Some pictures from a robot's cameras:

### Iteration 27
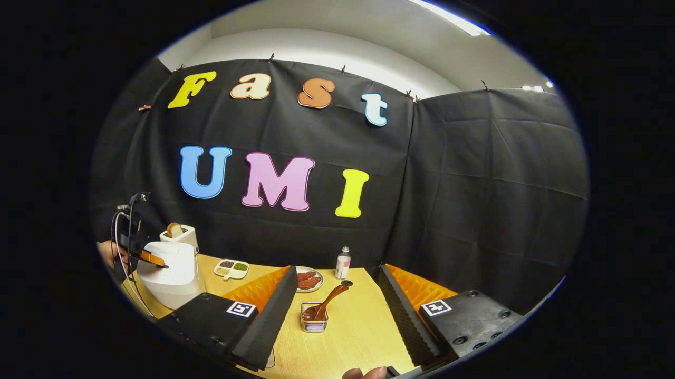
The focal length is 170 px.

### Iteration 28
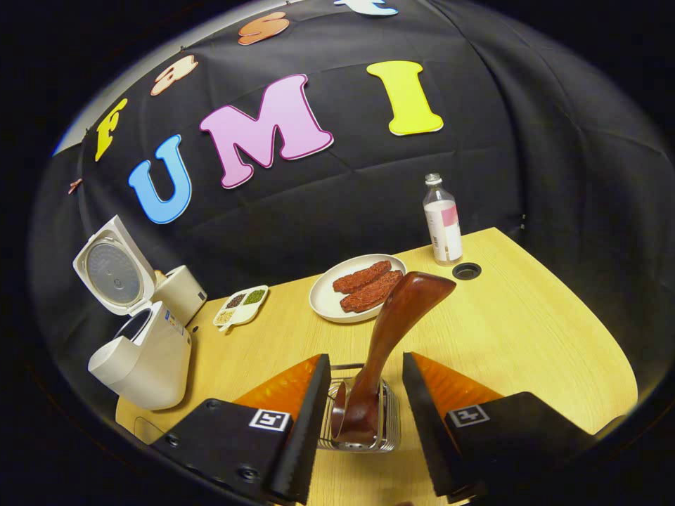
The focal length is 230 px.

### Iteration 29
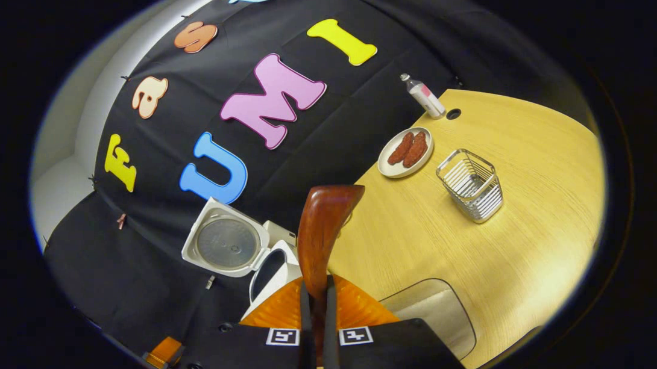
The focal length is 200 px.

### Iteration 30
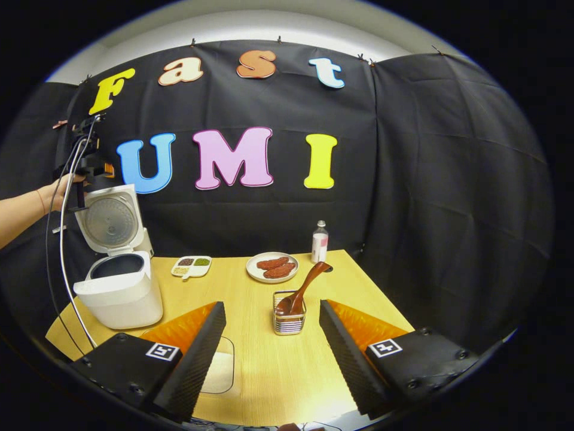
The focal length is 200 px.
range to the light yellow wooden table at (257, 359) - 0.30 meters
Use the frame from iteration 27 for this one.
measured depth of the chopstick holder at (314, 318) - 0.36 meters
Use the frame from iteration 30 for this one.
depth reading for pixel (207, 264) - 0.69 meters
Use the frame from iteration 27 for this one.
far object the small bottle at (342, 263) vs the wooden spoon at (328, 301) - the small bottle
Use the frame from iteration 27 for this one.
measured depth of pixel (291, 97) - 0.80 meters
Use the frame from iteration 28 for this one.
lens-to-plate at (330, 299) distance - 0.43 meters
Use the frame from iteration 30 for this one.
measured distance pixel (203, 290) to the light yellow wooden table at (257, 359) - 0.34 meters
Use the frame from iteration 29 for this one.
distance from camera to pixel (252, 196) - 0.81 meters
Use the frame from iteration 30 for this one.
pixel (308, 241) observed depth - 0.97 meters
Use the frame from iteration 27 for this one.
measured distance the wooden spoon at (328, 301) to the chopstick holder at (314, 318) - 0.08 meters
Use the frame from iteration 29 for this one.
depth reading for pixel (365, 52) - 0.59 meters
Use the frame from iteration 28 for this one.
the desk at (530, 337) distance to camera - 0.18 meters
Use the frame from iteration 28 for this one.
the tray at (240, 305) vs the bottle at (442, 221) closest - the bottle
